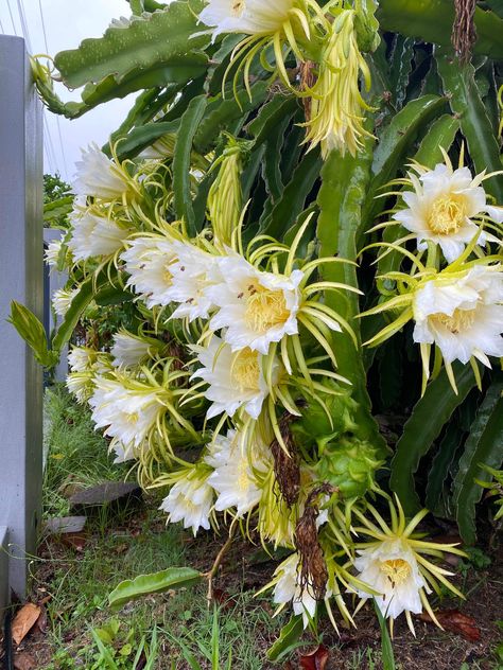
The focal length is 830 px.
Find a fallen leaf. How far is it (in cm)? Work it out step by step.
Location: (455, 623)
Endpoints: (423, 612), (480, 633)
Span in the image = sqrt((480 - 423)^2 + (633 - 612)^2) = 61 px
True span: about 11.4 cm
Depth = focal length * true span / span in the image = 830 * 11.4 / 61 = 155.1 cm
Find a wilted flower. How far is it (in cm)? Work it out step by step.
Location: (339, 91)
Endpoints: (326, 157), (346, 10)
Span in the image = sqrt((346 - 326)^2 + (157 - 10)^2) = 148 px
True span: about 22.7 cm
Depth = focal length * true span / span in the image = 830 * 22.7 / 148 = 127.3 cm
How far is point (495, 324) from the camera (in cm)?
118.8
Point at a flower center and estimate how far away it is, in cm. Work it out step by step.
Location: (264, 309)
Endpoints: (259, 284), (267, 330)
Span in the image = sqrt((267 - 259)^2 + (330 - 284)^2) = 47 px
True span: about 6.9 cm
Depth = focal length * true span / span in the image = 830 * 6.9 / 47 = 121.9 cm
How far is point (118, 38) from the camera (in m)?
1.736
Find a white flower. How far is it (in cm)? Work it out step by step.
Location: (445, 209)
Endpoints: (412, 174), (481, 245)
Span in the image = sqrt((481 - 412)^2 + (245 - 174)^2) = 99 px
True span: about 15.4 cm
Depth = focal length * true span / span in the image = 830 * 15.4 / 99 = 129.1 cm
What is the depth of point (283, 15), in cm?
125.0
